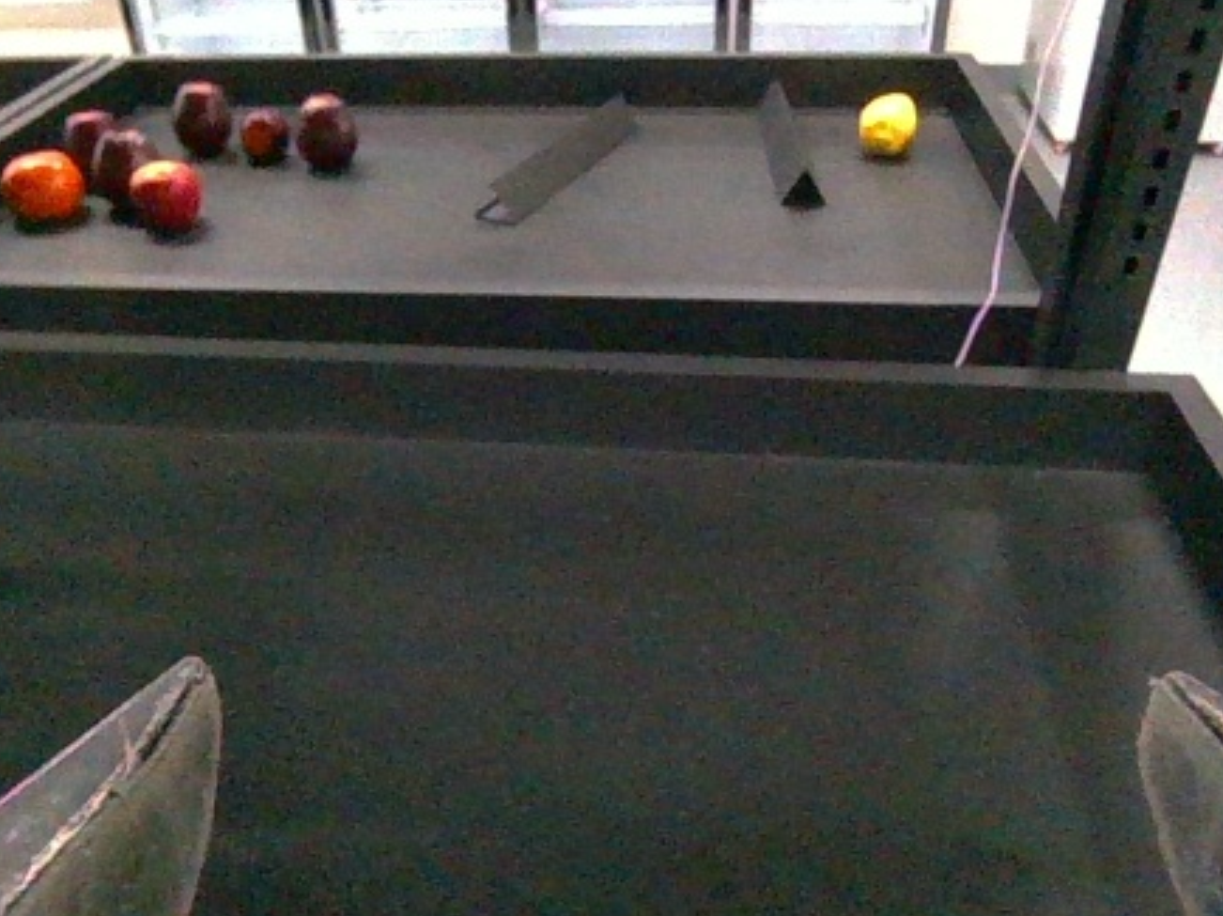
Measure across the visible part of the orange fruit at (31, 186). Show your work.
Actual size ~ 8.9 cm
Edges: (1, 186), (85, 186)
Size in pixels = 85 - 1 = 84 px
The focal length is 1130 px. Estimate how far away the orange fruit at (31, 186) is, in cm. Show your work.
Distance = focal length * actual size / size in pixels = 1130 * 8.9 / 84 = 119.7 cm
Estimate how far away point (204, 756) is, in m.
0.096
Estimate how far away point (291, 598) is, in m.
0.733
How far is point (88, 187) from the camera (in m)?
1.332
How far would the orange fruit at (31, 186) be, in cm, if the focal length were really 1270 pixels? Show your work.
Distance = focal length * actual size / size in pixels = 1270 * 8.9 / 84 = 134.6 cm
